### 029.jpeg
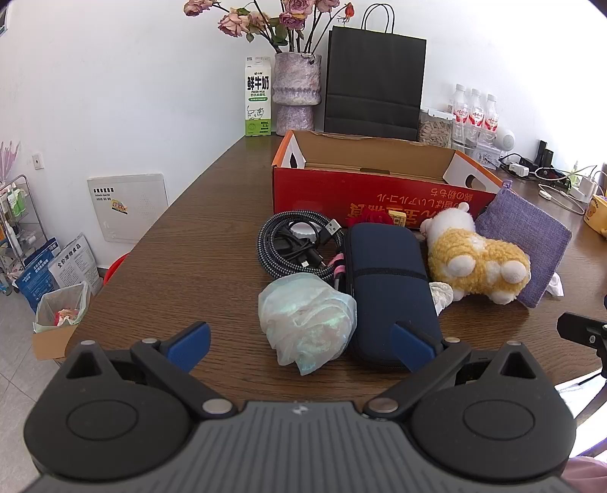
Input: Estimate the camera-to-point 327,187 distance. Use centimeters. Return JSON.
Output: {"estimate_cm": 30.3}
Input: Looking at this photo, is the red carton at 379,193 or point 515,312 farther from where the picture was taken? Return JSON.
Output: {"estimate": "red carton at 379,193"}
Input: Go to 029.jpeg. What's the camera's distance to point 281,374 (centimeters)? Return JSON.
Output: {"estimate_cm": 18.1}
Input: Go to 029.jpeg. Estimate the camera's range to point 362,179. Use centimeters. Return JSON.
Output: {"estimate_cm": 29.5}
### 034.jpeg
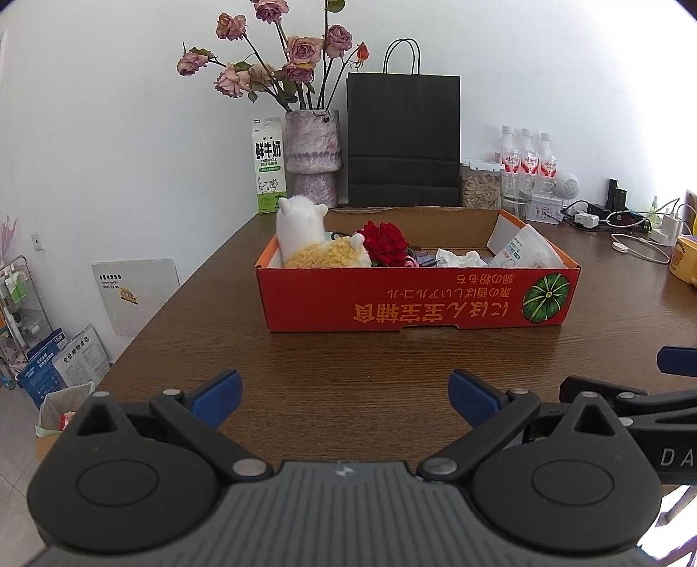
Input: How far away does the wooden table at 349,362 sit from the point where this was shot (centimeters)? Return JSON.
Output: {"estimate_cm": 28.1}
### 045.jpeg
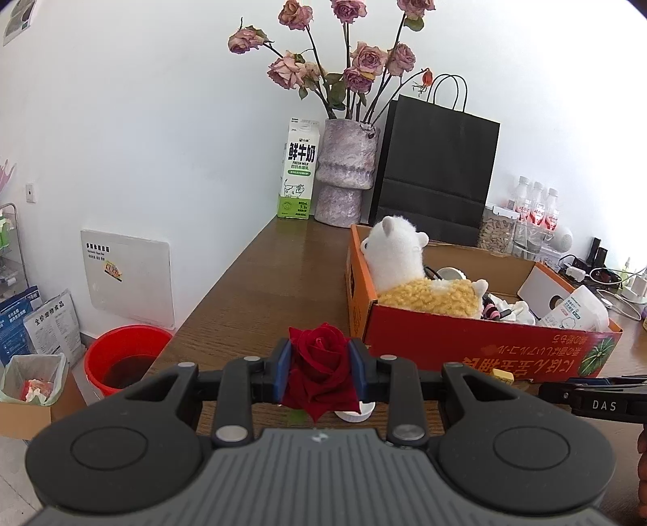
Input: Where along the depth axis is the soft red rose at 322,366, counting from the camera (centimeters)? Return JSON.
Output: {"estimate_cm": 13.2}
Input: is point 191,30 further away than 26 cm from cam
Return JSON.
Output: {"estimate": true}
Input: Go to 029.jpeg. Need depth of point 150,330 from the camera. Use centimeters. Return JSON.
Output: {"estimate_cm": 20.2}
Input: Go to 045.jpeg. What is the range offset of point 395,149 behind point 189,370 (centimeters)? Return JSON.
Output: {"estimate_cm": 52.5}
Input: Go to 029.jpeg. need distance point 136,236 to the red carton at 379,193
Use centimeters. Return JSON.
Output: {"estimate_cm": 114.3}
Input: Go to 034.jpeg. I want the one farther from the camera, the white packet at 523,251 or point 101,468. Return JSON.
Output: {"estimate": "white packet at 523,251"}
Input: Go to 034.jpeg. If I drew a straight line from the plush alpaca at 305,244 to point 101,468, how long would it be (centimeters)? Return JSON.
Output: {"estimate_cm": 29.7}
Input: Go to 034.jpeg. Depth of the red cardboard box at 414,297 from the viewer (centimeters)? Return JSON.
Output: {"estimate_cm": 29.2}
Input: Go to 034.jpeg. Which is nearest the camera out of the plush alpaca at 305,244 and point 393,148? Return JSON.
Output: {"estimate": "plush alpaca at 305,244"}
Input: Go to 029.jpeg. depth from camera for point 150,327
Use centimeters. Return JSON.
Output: {"estimate_cm": 20.6}
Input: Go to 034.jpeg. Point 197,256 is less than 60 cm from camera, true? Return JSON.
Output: {"estimate": false}
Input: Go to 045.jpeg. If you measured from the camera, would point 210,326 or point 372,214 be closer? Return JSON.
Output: {"estimate": "point 210,326"}
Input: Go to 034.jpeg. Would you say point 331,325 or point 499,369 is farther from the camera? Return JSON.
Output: {"estimate": "point 331,325"}
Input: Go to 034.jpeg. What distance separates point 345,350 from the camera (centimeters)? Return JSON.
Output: {"estimate_cm": 29.4}
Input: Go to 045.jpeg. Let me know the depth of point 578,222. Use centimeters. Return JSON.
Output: {"estimate_cm": 71.4}
